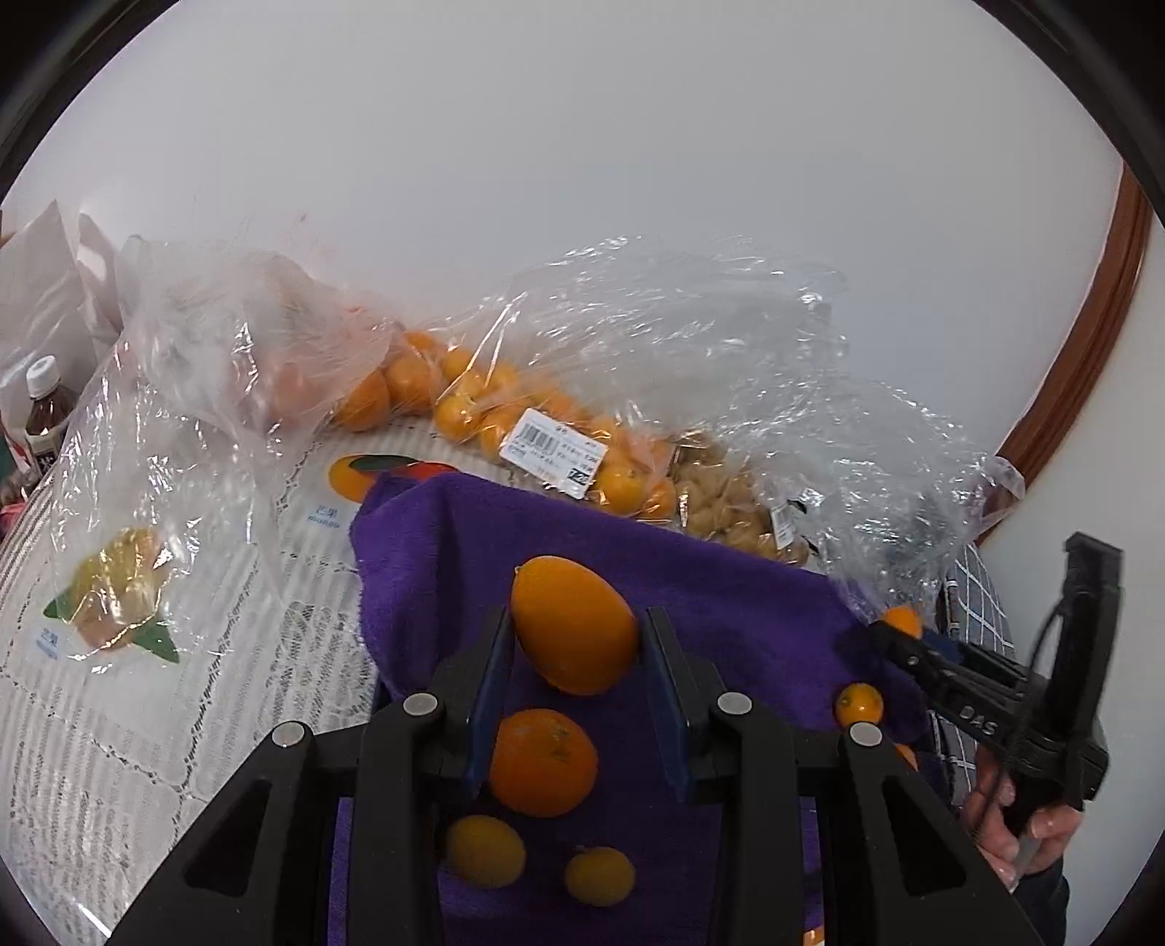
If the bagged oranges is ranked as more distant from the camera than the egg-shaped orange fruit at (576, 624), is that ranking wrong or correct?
correct
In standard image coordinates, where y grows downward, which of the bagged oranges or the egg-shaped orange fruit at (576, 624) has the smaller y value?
the bagged oranges
